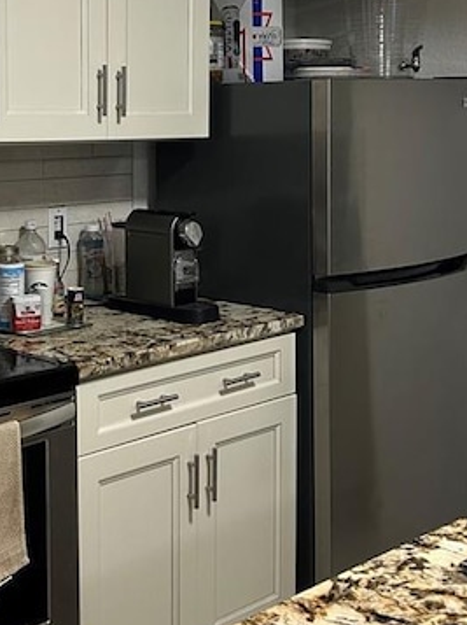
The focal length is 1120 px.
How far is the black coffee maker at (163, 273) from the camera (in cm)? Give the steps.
Endpoints: (163, 212), (163, 318)
Actual size ≈ 27.3 cm
Apparent size = 318 − 212 = 106 px
Depth = focal length × actual size ÷ apparent size = 1120 × 27.3 ÷ 106 = 288.5 cm
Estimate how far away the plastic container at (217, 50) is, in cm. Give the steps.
Endpoints: (217, 19), (217, 81)
Actual size ≈ 17.6 cm
Apparent size = 81 − 19 = 62 px
Depth = focal length × actual size ÷ apparent size = 1120 × 17.6 ÷ 62 = 317.9 cm
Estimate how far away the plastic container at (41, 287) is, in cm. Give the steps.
Endpoints: (43, 258), (43, 328)
Actual size ≈ 17.1 cm
Apparent size = 328 − 258 = 70 px
Depth = focal length × actual size ÷ apparent size = 1120 × 17.1 ÷ 70 = 273.6 cm
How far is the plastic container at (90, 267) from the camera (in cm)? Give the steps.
Endpoints: (90, 225), (94, 301)
Actual size ≈ 21.1 cm
Apparent size = √((94 − 90)² + (301 − 225)²) = 76 px
Depth = focal length × actual size ÷ apparent size = 1120 × 21.1 ÷ 76 = 310.9 cm
